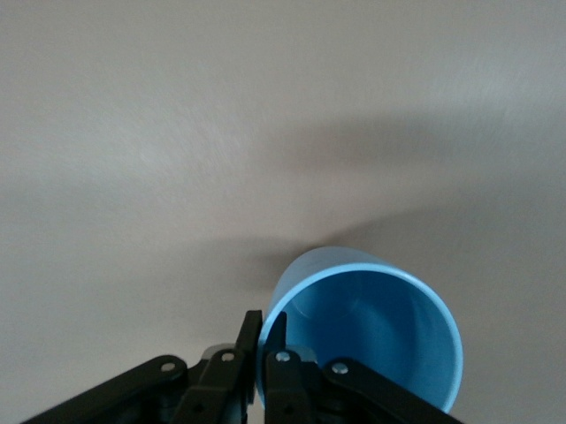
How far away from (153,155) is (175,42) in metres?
0.071

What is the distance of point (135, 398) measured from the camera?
97mm

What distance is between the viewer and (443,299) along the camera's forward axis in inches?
9.52

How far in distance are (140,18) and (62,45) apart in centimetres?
5.2

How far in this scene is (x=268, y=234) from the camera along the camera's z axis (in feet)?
0.767

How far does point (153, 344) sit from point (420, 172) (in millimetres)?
225

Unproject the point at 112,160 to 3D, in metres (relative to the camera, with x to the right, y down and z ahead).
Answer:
(-0.114, -0.037, 0.225)

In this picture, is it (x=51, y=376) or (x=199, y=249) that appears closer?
(x=199, y=249)

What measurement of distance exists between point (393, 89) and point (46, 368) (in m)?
0.319

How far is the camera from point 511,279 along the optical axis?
23.8cm

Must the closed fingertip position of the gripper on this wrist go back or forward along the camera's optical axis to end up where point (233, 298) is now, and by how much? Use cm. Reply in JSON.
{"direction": "forward", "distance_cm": 7.9}

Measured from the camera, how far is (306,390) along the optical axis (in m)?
0.100

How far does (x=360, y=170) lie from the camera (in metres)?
0.224

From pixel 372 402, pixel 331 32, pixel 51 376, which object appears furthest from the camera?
pixel 51 376

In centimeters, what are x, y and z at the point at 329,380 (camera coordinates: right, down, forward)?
(1.4, 5.2, 10.7)

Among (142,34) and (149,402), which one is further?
(142,34)

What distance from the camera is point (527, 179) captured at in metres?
0.223

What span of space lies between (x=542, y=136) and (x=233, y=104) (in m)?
0.198

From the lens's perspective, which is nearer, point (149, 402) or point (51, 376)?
point (149, 402)

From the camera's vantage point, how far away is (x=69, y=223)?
0.768ft

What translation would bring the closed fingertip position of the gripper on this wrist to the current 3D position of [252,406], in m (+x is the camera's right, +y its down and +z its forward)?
(-0.015, 0.086, 0.100)

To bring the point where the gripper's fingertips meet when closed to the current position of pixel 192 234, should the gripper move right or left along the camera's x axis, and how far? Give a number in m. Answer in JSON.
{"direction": "left", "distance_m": 0.054}

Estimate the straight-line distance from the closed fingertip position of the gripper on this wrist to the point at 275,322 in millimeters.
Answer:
24

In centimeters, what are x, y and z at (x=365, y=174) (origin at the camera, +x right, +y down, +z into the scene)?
(5.2, -2.7, 22.4)

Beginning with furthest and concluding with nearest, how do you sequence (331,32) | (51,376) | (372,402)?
(51,376), (331,32), (372,402)

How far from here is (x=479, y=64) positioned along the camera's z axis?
20.9 cm

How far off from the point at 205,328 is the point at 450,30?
0.834 ft
